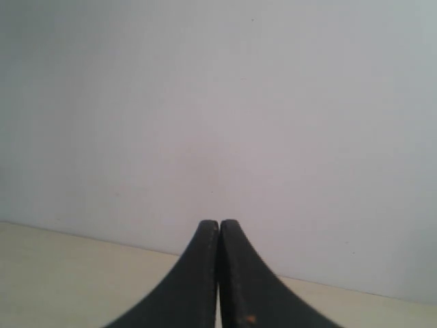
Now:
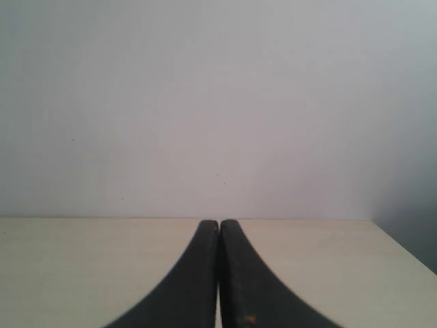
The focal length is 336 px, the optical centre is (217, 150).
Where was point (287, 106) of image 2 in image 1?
[432, 181]
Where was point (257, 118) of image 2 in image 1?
[394, 190]
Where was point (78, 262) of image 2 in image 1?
hidden
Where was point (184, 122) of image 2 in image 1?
[313, 187]
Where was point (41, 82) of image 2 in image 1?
[193, 144]
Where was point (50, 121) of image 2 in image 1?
[196, 176]
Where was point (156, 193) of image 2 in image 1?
[281, 251]
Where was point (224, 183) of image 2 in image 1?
[352, 253]
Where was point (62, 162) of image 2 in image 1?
[201, 212]
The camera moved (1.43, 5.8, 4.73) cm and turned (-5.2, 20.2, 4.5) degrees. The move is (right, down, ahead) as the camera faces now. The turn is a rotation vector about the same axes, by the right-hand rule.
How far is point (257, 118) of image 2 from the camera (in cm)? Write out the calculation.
Match in image 1: (394, 190)
Lens distortion: small
With the camera's turn undone = (394, 190) rotated by (5.2, -20.2, -4.5) degrees = (262, 148)
Shift in y = 148 - 118 = 30 px
Pixels from centre = 148 - 150 = -2 px
Depth = (focal length × move down - pixels from centre × move ahead) / shift = (336 × 5.8 - (-2) × 4.73) / 30 = (1948.8 - (-9.46)) / 30 = 1958.26 / 30 = 65.3 cm
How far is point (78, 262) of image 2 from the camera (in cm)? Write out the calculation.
Match in image 1: hidden, so can't triangulate
Depth by eye ≈ 53.9 cm
